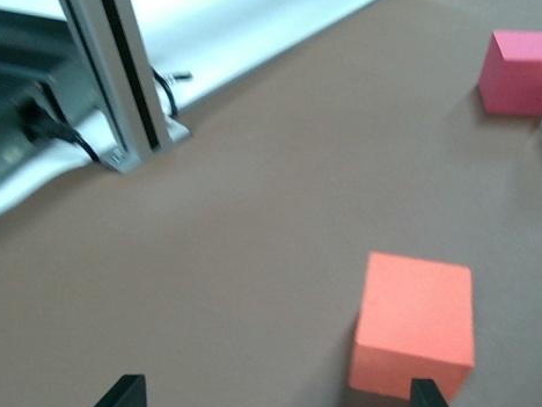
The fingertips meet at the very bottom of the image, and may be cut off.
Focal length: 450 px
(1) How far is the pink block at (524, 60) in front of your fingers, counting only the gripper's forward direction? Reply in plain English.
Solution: Only counting the approach direction, the pink block at (524, 60) is forward of the fingertip plane by 27.7 centimeters.
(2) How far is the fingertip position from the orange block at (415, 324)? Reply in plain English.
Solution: The orange block at (415, 324) lies roughly 10.2 centimeters from the fingertips.
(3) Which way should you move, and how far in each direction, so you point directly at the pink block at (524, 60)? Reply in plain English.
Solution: Getting the TCP in line with the pink block at (524, 60) takes 21.5 centimeters to the right and 20.0 centimeters up.
